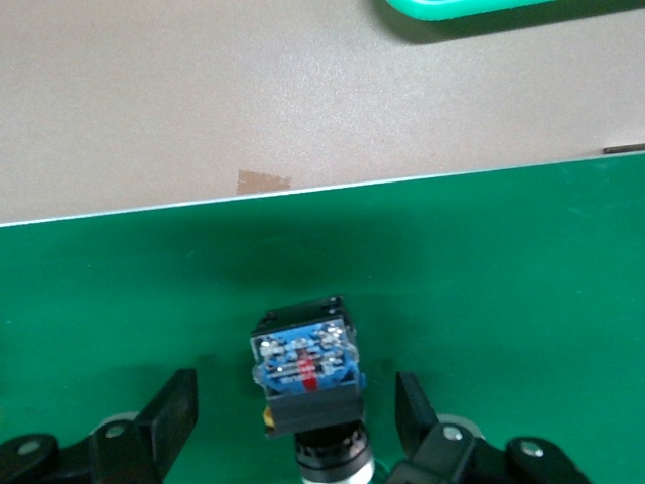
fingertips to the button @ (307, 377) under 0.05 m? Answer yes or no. Yes
